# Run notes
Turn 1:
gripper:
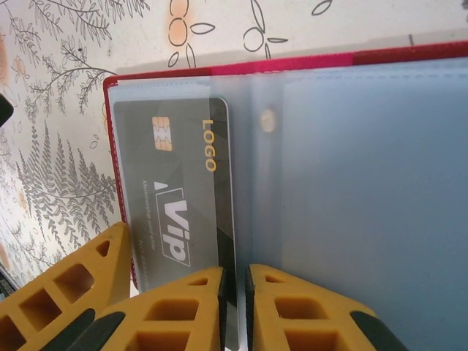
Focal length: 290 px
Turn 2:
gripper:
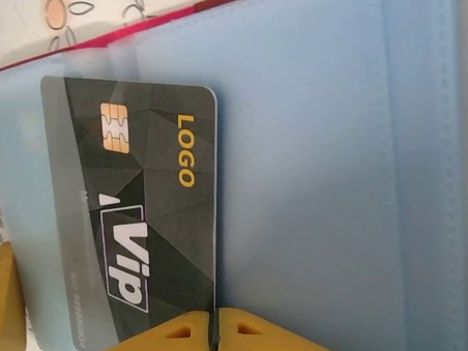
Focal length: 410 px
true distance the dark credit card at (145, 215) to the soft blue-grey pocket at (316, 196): 0.040 m.
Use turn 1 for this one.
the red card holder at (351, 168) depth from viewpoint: 0.068 m.
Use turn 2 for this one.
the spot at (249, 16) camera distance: 0.078 m.
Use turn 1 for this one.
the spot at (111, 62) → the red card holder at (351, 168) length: 0.110 m.
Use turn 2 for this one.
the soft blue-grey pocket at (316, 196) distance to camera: 0.079 m.
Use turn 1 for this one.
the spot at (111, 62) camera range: 0.125 m.
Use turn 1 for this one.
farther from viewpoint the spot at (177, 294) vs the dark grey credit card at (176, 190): The dark grey credit card at (176, 190).
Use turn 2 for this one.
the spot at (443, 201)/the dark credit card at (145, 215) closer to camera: The spot at (443, 201).
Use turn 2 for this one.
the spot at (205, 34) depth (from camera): 0.083 m.
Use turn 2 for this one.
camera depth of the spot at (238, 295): 0.093 m.
